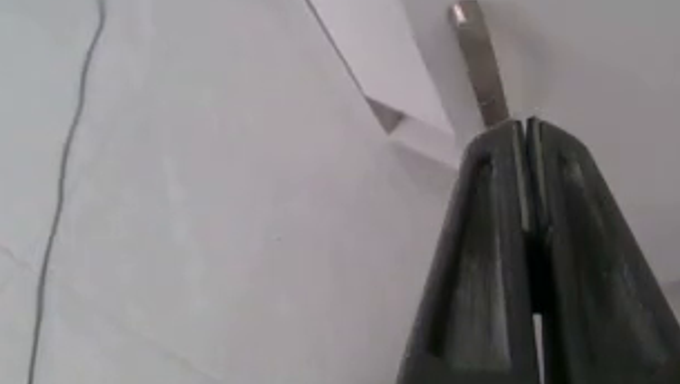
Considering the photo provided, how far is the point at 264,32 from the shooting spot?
1343 mm

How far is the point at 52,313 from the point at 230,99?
464 millimetres

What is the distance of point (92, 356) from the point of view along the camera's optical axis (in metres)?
1.272

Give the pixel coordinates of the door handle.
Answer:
(482, 68)

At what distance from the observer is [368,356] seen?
3.648 feet

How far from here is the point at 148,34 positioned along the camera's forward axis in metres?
1.437

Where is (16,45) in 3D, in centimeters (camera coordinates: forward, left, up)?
(153.7, 61.3, 28.5)

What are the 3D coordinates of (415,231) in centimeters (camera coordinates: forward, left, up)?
(113.9, -12.0, -5.9)

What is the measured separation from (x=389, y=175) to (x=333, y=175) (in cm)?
9.4

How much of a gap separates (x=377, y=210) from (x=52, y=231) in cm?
59.0

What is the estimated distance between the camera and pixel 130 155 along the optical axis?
136.8cm

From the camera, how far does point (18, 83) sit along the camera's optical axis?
1.504 metres

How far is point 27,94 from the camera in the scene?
1489 millimetres

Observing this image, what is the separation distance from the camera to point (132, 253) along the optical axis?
130.8 centimetres

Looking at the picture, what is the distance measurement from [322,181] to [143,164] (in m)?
0.339
